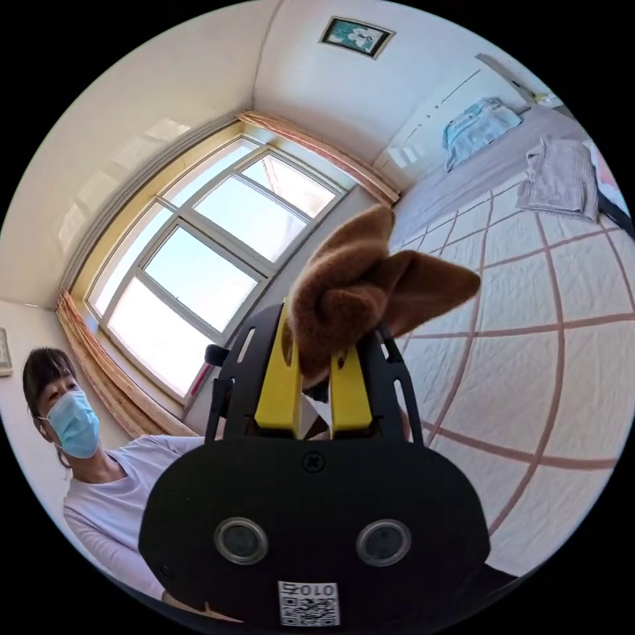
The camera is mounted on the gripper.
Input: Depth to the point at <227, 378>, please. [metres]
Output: Roughly 0.073 metres.
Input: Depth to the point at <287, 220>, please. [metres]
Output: Roughly 1.625 metres.
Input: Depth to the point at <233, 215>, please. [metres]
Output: Roughly 1.475 metres.
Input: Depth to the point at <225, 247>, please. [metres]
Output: Roughly 1.429 metres.
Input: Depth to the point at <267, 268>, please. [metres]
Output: Roughly 1.517 metres.
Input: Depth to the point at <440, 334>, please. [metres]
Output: Roughly 0.336 metres.
